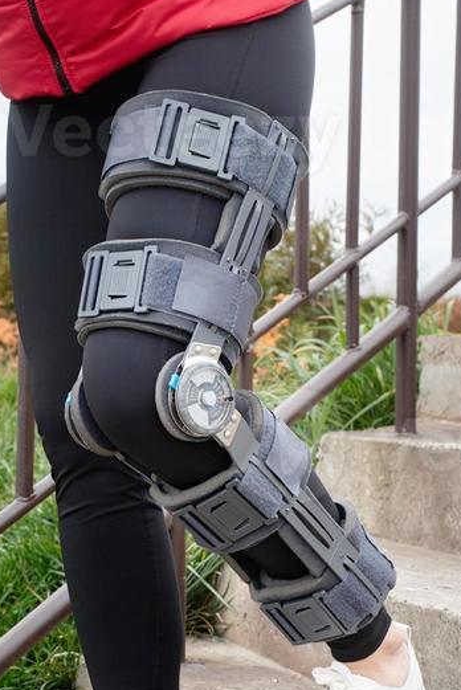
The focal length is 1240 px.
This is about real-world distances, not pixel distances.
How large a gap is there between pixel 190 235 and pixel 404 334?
4.22 ft

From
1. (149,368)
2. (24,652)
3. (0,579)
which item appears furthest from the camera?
(0,579)

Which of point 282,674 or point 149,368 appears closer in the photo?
point 149,368

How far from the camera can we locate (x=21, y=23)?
4.83 ft

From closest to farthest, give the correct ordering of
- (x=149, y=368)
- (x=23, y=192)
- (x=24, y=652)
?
(x=149, y=368) → (x=23, y=192) → (x=24, y=652)

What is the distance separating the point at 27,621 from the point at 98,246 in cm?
85

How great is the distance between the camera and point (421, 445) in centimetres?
235

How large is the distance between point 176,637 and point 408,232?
124cm

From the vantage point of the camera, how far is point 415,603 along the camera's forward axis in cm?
185

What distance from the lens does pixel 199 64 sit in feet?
4.60

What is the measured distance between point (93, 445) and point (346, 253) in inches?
46.6

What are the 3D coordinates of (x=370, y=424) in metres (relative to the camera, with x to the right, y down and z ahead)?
(0.31, 0.18, 2.78)

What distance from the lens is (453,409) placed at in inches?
109

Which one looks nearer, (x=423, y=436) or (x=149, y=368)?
(x=149, y=368)

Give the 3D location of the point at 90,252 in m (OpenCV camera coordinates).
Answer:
(-0.15, -0.10, 1.39)

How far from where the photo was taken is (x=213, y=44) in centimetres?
141

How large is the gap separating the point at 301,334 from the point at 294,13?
2728 mm

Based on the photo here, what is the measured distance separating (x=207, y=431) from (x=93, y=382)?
0.14 metres

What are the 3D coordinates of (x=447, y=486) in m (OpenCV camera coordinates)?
(0.40, 0.26, 2.30)

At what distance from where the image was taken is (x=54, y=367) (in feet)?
5.06

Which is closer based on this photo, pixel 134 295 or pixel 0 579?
pixel 134 295

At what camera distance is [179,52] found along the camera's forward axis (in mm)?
1417

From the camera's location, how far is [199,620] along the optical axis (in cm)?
233
